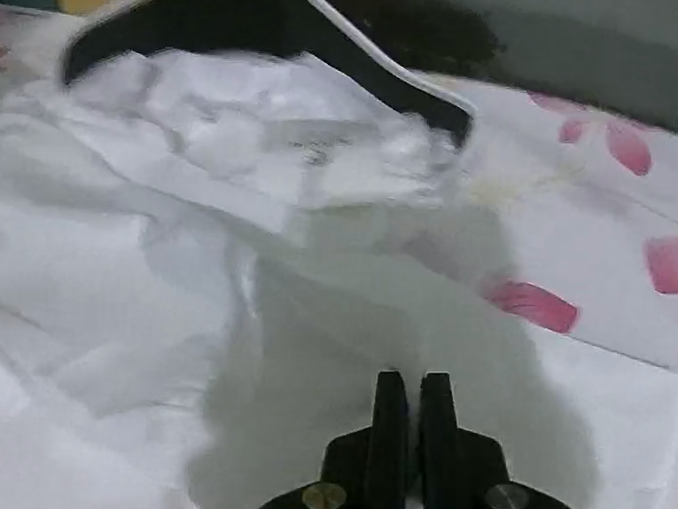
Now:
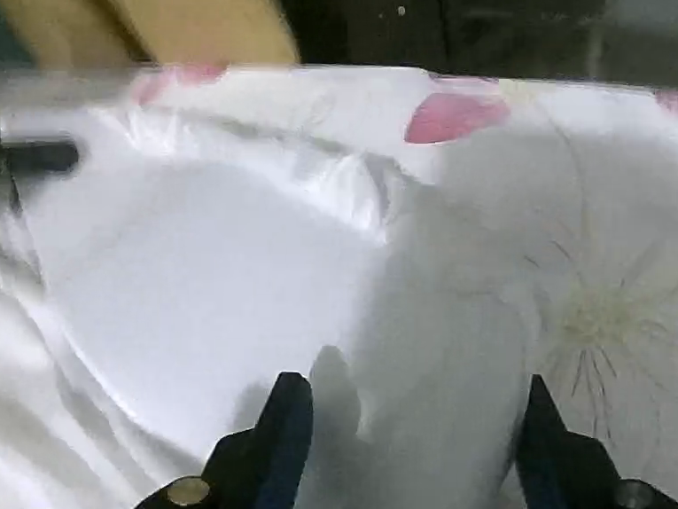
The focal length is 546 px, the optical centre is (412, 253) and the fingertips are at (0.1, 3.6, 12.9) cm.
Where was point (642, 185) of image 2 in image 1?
[512, 137]
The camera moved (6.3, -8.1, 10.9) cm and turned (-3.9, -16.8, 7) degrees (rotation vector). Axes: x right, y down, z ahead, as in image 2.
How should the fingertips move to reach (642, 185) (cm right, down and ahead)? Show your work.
Match in image 1: (512, 137)
Lens distortion: significant, but it mostly cancels in the depth
Corrected for the turn = (512, 137) rotated by (3.9, 16.8, -7) degrees = (676, 60)
Disparity in y = 60 - 185 = -125 px
Pixels from centre = 60 - 253 = -193 px
Depth = (focal length * move down - pixels from centre * move ahead) / disparity = (546 * (-8.1) - (-193) * 10.9) / (-125) = (-4422.6 - (-2103.7)) / (-125) = -2318.9 / (-125) = 18.6 cm
Right of the camera ≈ 8.4 cm
Down from the camera ≈ -2.5 cm
From the fingertips = (right, down, depth) - fingertips = (8.4, -2.5, 18.6) - (0.1, 3.6, 12.9) = (8.3, -6.1, 5.7) cm
Between the fingers? no
